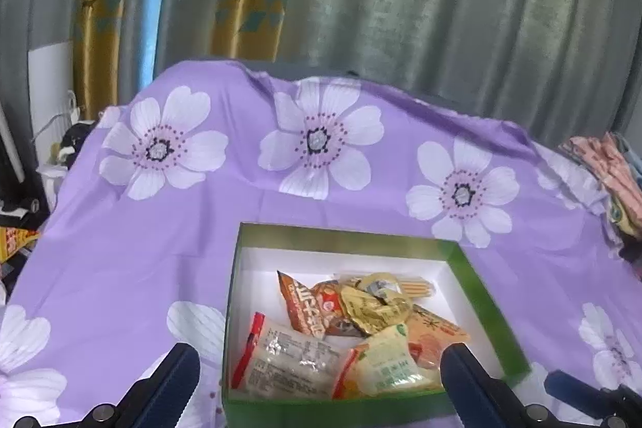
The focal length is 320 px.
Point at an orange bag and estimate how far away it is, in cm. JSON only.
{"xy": [306, 307], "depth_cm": 28.8}
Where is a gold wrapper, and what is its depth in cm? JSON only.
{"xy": [371, 309], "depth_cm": 28.6}
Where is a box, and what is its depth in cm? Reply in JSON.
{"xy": [324, 413], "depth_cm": 20.6}
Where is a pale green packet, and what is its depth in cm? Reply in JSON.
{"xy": [389, 364], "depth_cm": 25.4}
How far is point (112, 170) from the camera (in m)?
0.410
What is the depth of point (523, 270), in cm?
47.6
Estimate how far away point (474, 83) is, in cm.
86.2
